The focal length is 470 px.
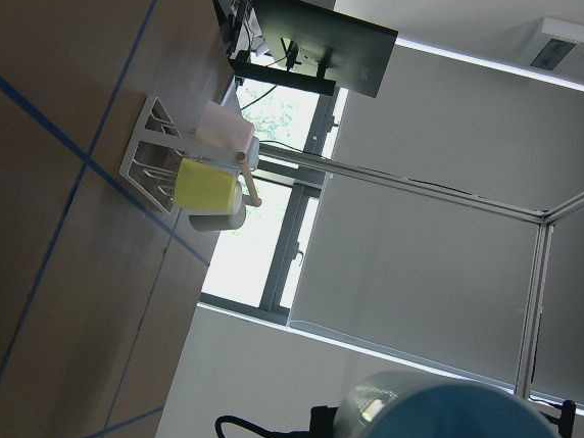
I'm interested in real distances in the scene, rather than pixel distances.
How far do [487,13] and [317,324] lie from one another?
1.816 meters

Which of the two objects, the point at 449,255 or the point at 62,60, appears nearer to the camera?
the point at 62,60

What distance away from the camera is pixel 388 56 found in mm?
1072

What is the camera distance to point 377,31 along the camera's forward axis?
3.150 ft

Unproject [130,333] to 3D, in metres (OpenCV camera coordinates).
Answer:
(-0.309, 0.219, 0.906)

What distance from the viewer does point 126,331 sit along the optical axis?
2.890 ft

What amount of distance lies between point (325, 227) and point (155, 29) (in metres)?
1.957

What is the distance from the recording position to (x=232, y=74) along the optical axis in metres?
1.108

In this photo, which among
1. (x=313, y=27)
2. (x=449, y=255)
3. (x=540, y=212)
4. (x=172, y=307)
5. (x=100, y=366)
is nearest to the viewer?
(x=100, y=366)

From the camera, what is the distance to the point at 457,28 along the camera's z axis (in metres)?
2.576

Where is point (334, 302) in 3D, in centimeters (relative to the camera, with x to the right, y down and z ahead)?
(22.5, 44.6, 252.1)

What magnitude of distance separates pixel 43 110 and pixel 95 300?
33.5cm

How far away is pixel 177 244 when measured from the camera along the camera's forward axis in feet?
3.423

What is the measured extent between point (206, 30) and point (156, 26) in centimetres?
20.9

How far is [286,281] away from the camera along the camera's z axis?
2.740m

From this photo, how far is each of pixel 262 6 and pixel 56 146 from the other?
2.103 ft

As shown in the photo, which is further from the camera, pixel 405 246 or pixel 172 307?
pixel 405 246

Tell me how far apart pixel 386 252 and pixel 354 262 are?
0.178 metres

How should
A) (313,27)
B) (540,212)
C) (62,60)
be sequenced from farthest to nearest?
1. (540,212)
2. (313,27)
3. (62,60)

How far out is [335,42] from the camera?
1.078 meters

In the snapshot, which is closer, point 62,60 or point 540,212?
point 62,60

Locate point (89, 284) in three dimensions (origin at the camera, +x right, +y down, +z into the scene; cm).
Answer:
(-29.9, 9.6, 69.9)

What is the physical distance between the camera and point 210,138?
0.727 m
